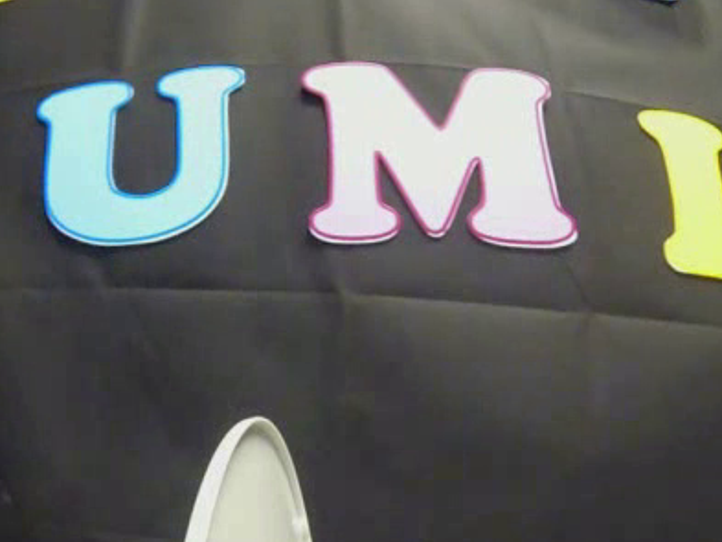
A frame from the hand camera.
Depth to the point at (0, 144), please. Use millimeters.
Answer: 792 mm
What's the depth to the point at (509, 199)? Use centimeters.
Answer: 76.3 cm
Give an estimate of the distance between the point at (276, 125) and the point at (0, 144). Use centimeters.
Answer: 42.2 cm
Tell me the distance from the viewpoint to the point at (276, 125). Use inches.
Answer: 31.2 in
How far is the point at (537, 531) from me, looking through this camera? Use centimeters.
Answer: 64.6 cm
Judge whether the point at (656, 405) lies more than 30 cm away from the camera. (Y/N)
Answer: Y
